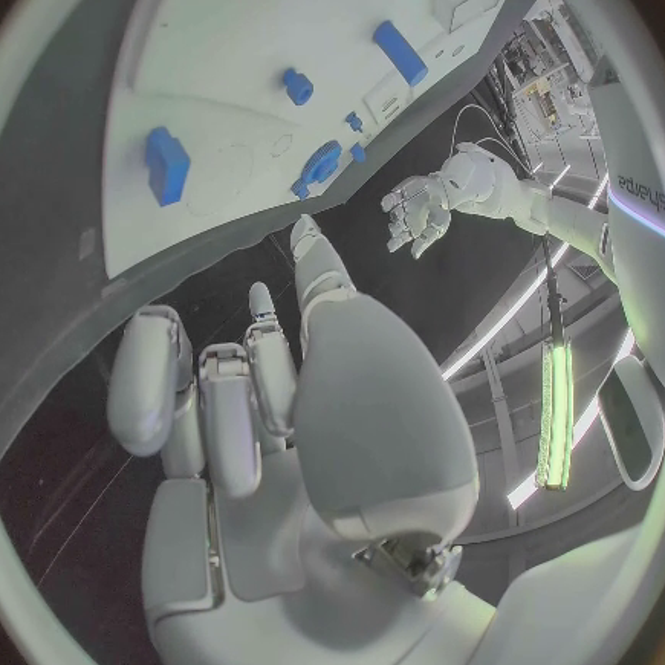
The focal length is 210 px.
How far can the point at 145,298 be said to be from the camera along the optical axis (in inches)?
6.34

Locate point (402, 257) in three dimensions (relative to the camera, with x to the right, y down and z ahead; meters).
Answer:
(0.398, -0.334, 1.094)

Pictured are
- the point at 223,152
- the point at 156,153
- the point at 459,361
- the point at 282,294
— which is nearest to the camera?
the point at 156,153

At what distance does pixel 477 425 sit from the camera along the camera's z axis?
2.26 m

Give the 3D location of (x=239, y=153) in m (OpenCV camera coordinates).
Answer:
(-0.068, -0.107, 0.121)

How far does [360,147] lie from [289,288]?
658 mm

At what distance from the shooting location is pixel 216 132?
3.43 inches

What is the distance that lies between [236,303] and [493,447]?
3.10m

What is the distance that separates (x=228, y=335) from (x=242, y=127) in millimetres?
698

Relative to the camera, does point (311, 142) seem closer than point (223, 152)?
No

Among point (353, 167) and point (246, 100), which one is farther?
point (353, 167)

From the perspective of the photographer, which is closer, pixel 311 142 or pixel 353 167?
pixel 311 142

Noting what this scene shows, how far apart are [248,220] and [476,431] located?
308.7cm

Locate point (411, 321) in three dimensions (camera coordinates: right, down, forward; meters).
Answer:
(0.484, -0.050, 1.204)

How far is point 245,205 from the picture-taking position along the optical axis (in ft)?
0.65

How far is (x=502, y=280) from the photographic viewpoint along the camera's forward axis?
44.45 inches

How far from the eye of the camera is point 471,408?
2.31 meters

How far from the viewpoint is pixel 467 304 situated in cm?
118.2

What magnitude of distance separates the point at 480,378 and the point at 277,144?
3.04 metres

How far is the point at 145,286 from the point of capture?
150 millimetres

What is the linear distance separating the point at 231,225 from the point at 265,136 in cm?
12.2

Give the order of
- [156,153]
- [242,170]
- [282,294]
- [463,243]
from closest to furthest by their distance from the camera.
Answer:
[156,153] → [242,170] → [282,294] → [463,243]

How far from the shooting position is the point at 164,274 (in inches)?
6.62
